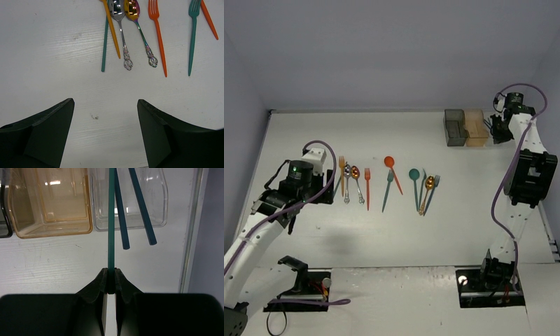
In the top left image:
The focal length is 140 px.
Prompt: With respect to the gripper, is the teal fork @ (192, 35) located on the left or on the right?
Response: Right.

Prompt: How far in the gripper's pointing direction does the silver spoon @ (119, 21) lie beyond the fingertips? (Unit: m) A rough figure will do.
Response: 0.22 meters.

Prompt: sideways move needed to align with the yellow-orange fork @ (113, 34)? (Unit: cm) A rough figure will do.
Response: 1 centimeter right.

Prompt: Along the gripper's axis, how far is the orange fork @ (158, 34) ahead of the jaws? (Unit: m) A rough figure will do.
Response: 0.20 meters.

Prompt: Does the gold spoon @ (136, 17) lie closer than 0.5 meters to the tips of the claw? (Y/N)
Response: Y.

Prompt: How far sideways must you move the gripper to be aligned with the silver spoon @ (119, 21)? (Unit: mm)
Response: 23 millimeters right.

